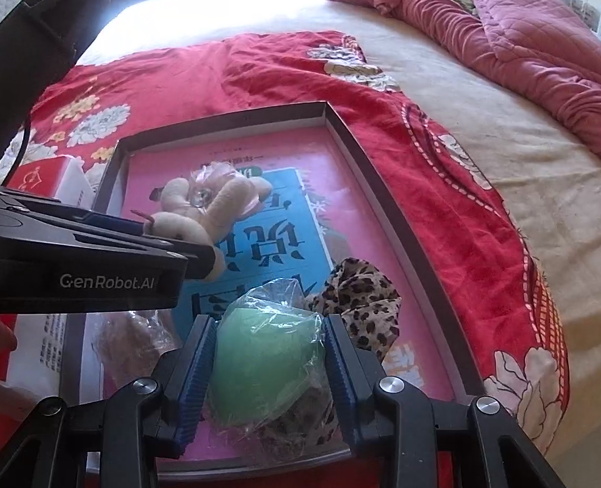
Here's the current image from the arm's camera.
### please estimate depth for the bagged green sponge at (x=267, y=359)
About 106 mm.

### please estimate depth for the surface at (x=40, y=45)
About 51 mm.

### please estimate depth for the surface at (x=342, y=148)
About 301 mm.

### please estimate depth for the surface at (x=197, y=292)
About 211 mm.

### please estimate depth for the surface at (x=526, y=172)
About 297 mm.

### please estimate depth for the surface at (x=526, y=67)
About 400 mm.

